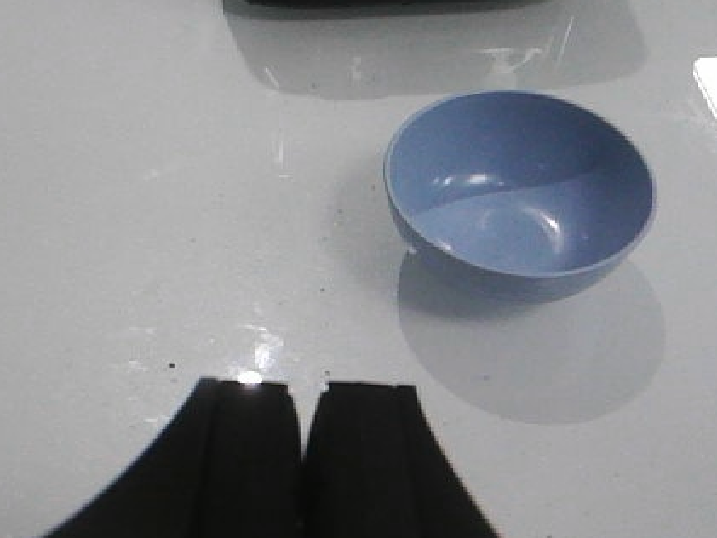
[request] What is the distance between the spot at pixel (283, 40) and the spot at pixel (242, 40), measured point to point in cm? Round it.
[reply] 3cm
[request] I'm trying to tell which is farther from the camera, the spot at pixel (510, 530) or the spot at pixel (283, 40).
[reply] the spot at pixel (283, 40)
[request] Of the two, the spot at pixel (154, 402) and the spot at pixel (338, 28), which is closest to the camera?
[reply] the spot at pixel (154, 402)
